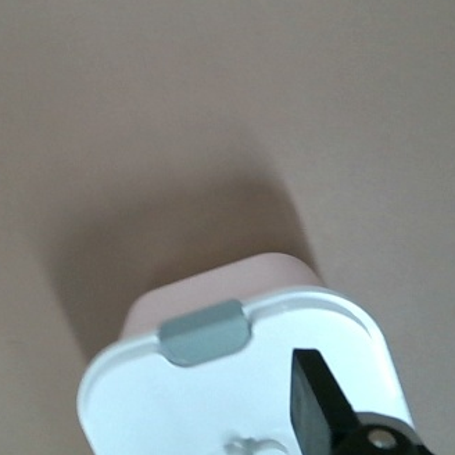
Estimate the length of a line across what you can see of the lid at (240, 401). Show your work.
Real span ~ 23.7 cm
Endpoints: (95, 451), (388, 351)
Apparent span = sqrt((388 - 95)**2 + (451 - 351)**2) = 310 px
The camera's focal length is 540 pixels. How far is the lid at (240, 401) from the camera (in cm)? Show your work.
Depth = focal length * real span / apparent span = 540 * 23.7 / 310 = 41.3 cm
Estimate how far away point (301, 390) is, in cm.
13.6
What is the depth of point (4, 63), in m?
0.493
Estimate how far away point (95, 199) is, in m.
0.523
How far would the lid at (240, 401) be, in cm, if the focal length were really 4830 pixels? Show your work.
Depth = focal length * real span / apparent span = 4830 * 23.7 / 310 = 369.3 cm
